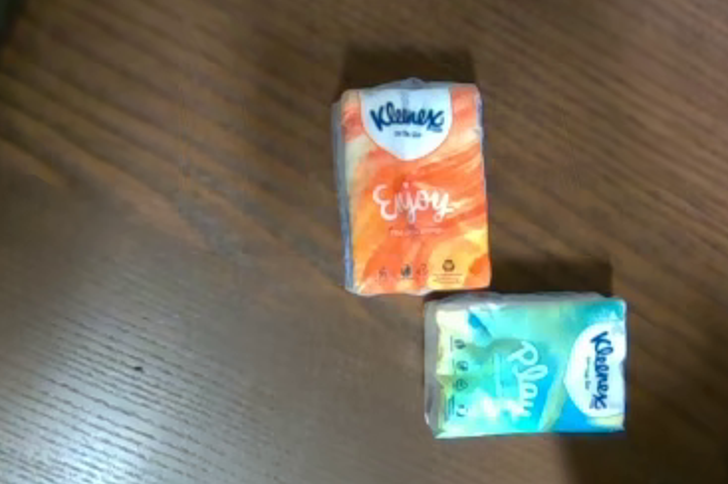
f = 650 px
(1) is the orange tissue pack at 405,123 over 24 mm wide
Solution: yes
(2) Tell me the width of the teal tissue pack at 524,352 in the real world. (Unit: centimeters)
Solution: 5.1 cm
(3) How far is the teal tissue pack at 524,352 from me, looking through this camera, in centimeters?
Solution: 23.8 cm
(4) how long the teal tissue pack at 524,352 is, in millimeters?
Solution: 74 mm
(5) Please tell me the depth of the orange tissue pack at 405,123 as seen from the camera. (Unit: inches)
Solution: 9.0 in
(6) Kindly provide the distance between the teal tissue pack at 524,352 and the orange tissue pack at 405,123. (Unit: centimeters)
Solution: 9.4 cm
